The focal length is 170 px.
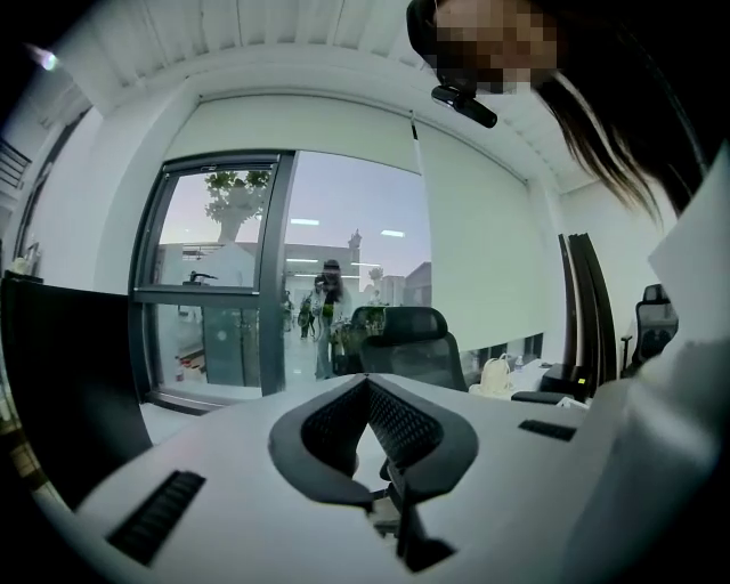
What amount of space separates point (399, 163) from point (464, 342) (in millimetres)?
1247

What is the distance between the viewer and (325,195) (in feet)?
2.852

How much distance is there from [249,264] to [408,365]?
91.2 centimetres

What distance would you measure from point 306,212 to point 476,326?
4.147 ft

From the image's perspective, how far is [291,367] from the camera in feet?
2.719

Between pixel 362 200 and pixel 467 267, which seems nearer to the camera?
pixel 362 200

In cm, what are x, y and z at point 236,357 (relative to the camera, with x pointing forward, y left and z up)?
(79.9, 72.9, -37.7)

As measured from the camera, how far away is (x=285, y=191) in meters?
0.802

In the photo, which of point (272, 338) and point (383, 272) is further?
point (383, 272)

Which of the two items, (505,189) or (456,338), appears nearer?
(456,338)

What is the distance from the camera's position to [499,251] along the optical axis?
116.4cm

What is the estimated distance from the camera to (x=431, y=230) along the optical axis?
38.91 inches

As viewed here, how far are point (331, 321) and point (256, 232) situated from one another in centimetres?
62.0

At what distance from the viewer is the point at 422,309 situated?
82.4 cm

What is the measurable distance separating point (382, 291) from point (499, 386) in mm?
1168

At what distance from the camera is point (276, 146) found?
2.493 ft

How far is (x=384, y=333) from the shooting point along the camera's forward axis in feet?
2.331

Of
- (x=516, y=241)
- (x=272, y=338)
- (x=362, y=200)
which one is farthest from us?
(x=516, y=241)

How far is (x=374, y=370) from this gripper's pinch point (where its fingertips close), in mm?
603

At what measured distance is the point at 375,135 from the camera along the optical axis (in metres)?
0.941

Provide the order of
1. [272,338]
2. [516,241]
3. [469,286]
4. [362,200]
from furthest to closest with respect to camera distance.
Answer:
[516,241] > [469,286] > [362,200] > [272,338]

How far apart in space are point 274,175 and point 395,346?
1.116 m

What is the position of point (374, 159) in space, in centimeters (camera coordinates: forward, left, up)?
(92.2, -5.5, 83.1)

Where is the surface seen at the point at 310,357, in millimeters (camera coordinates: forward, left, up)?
(865, 296, -359)

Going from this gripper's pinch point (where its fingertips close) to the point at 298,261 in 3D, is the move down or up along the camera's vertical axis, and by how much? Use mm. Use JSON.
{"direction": "up", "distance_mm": 203}

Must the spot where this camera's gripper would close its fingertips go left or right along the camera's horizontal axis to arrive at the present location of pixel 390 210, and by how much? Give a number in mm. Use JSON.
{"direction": "right", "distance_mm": 138}

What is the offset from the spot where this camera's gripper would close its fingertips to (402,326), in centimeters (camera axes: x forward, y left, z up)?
(63.7, -15.3, -10.7)
